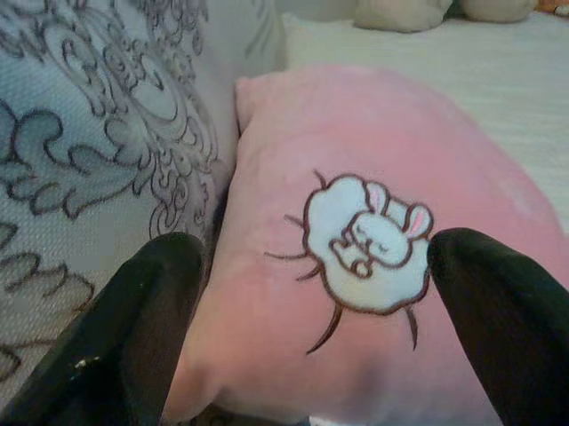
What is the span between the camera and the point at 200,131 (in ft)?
0.736

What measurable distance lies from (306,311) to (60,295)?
9.6 cm

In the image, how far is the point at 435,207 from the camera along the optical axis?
19.6 centimetres

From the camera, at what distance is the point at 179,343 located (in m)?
0.085

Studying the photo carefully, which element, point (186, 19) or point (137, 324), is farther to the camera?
point (186, 19)

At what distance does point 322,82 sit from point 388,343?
23.7 centimetres

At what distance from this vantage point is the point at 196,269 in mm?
96

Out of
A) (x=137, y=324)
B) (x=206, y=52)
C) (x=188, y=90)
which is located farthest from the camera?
(x=206, y=52)

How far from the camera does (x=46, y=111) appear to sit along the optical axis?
0.109 meters

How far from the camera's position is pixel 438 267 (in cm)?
9.9

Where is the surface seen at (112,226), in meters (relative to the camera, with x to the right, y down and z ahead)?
(-0.063, 0.005, 0.130)

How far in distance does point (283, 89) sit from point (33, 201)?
0.847ft

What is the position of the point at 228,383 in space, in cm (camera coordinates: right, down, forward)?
(-2.6, 7.6, 15.9)

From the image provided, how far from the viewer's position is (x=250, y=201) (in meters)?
0.219

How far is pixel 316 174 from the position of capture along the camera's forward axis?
0.221 meters

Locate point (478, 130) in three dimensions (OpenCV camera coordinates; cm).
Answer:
(13.8, -6.0, 25.8)

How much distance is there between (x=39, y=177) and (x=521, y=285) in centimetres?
12.7

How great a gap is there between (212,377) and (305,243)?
7.6cm

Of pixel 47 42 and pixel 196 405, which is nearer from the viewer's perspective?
pixel 47 42

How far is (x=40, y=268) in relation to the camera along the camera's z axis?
0.343 ft

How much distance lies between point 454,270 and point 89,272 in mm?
111

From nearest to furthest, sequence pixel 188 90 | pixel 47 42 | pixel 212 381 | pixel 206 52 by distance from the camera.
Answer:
pixel 47 42 → pixel 212 381 → pixel 188 90 → pixel 206 52

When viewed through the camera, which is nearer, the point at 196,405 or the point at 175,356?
the point at 175,356
